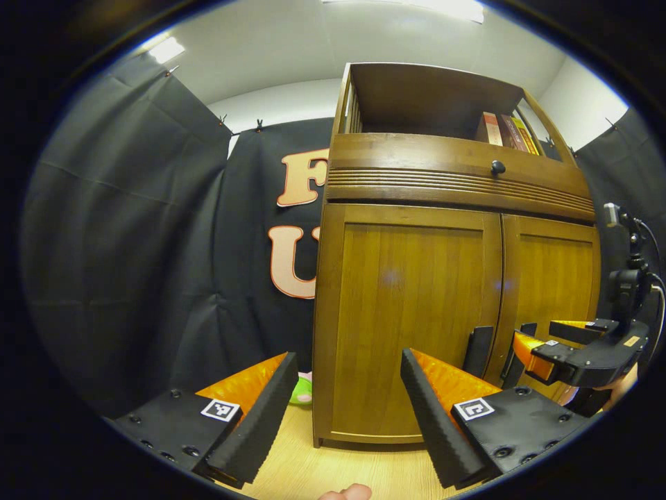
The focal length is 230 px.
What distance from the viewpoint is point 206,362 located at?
71.3 centimetres

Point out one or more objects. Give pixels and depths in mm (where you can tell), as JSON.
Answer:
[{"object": "round black knob", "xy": [497, 167], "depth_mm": 268}, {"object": "light wood floor", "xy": [334, 472]}]

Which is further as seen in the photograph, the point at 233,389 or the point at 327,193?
the point at 327,193

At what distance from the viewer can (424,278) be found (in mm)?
298

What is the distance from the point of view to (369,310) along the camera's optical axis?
30.8 cm

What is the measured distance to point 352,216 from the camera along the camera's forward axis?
324 millimetres

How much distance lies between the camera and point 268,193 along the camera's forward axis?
0.979m

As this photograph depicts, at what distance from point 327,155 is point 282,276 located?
25.36 inches

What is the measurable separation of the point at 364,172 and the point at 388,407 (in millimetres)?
456

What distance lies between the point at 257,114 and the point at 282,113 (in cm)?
17.9

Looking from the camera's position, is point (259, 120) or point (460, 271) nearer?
point (460, 271)

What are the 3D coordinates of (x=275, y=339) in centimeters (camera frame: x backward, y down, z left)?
(-94.3, 47.6, 27.5)

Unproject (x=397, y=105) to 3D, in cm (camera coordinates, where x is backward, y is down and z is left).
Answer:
(-63.9, -61.8, -23.0)

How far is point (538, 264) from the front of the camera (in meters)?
0.257

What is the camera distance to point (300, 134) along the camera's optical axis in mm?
1001

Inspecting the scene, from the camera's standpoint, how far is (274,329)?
3.094 feet

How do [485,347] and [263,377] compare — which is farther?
[485,347]

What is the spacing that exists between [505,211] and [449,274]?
0.158m
